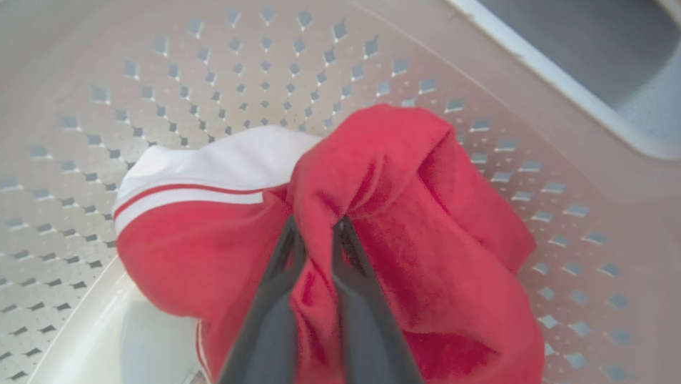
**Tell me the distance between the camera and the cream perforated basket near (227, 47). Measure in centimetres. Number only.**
12.8

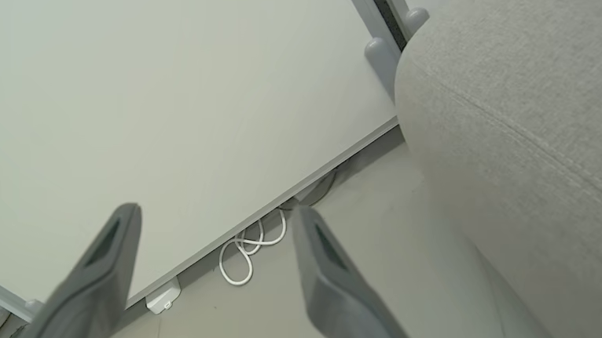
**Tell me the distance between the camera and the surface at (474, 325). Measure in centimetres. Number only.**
54.1

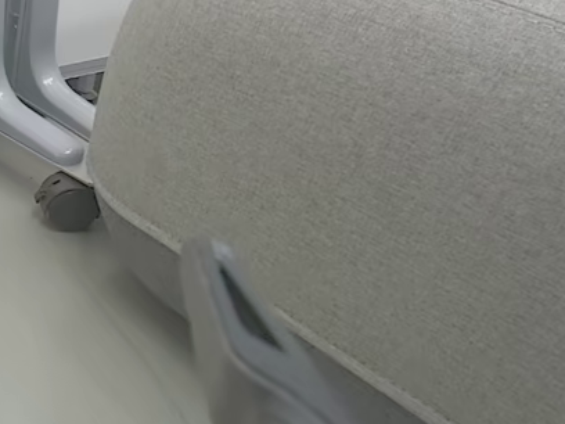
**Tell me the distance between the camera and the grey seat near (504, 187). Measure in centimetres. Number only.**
36.4

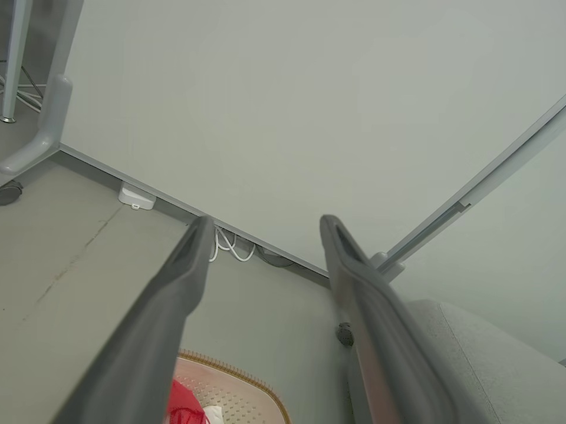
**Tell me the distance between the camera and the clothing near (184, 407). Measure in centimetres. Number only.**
38.3

